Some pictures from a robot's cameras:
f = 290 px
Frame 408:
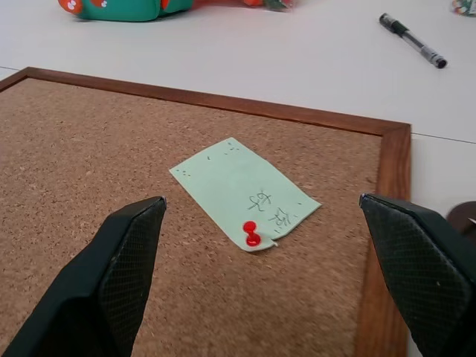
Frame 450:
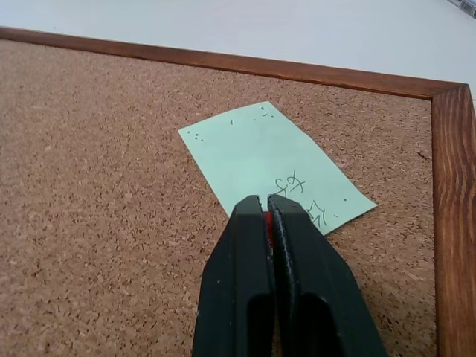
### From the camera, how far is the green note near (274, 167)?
Roughly 12.3 cm.

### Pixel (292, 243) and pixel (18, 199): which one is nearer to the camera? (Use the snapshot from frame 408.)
Pixel (292, 243).

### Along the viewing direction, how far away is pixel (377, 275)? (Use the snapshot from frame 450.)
Roughly 9.4 cm.

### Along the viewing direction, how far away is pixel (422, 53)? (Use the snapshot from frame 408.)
Roughly 30.2 cm.

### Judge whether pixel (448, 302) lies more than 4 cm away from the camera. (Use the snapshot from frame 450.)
Yes.

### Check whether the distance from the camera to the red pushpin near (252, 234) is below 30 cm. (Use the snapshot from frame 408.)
Yes.

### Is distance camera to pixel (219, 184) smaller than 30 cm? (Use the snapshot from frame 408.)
Yes.

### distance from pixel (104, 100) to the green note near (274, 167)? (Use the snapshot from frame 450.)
Roughly 11.5 cm.

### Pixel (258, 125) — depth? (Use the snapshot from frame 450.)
Roughly 14.3 cm.

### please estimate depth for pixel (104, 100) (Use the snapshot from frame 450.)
Roughly 17.4 cm.

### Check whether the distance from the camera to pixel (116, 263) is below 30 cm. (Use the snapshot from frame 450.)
Yes.

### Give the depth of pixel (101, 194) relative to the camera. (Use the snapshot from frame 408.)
Roughly 18.0 cm.

